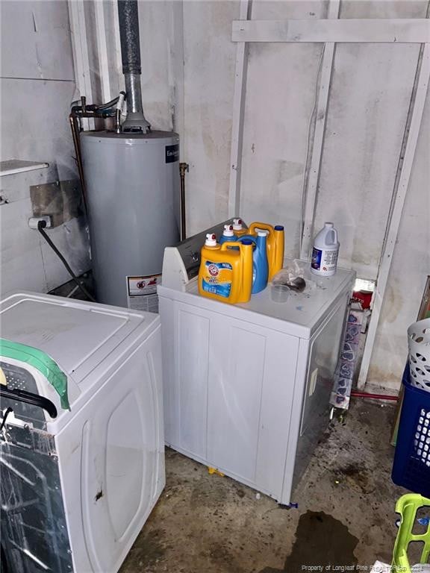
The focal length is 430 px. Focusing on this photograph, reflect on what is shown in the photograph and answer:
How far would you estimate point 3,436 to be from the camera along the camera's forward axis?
1.10m

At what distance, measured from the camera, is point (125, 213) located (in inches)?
75.6

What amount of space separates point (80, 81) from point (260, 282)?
1.32 meters

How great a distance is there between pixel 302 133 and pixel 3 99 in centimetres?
134

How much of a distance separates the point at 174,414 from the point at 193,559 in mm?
566

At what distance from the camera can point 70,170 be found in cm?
211

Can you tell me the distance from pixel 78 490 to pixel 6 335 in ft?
1.59

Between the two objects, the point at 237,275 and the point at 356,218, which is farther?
the point at 356,218

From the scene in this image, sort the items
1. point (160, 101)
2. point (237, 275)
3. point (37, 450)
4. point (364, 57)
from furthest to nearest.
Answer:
point (160, 101) > point (364, 57) > point (237, 275) > point (37, 450)

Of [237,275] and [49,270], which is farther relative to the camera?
[49,270]

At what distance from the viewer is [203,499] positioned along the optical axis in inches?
71.3

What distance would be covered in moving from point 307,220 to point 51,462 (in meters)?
1.70

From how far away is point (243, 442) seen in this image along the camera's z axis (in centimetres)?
176

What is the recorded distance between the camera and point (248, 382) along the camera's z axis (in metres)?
1.64

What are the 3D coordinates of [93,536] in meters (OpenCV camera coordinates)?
(-0.36, 0.74, 1.26)

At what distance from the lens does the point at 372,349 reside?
2400 millimetres

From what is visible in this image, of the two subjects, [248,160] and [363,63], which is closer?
[363,63]

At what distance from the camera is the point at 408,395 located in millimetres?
1755

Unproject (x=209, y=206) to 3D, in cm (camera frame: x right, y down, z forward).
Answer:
(-3, -46, 245)

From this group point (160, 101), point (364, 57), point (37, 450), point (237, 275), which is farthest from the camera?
point (160, 101)

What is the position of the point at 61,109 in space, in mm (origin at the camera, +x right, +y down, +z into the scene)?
(-716, -827, 1999)

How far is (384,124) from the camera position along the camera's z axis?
1.98 metres

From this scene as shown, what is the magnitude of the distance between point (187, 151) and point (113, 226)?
717 millimetres
